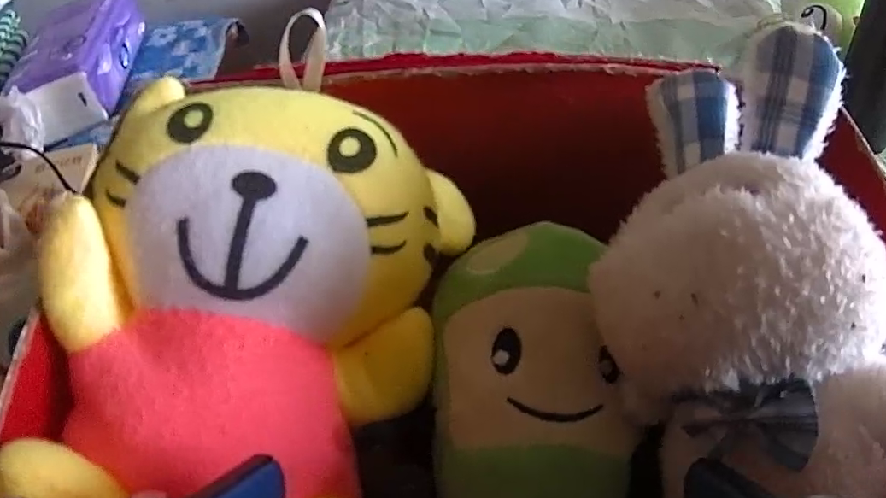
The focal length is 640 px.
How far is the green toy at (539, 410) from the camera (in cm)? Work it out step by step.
Real size ≈ 5.8 cm
Edge pixels: (435, 408), (624, 412)
Apparent size = √((624 - 435)² + (412 - 408)²) = 189 px
Distance = focal length × real size / apparent size = 640 × 5.8 / 189 = 19.6 cm
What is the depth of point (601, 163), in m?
0.266
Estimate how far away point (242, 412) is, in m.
0.162
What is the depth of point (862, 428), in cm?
14.4
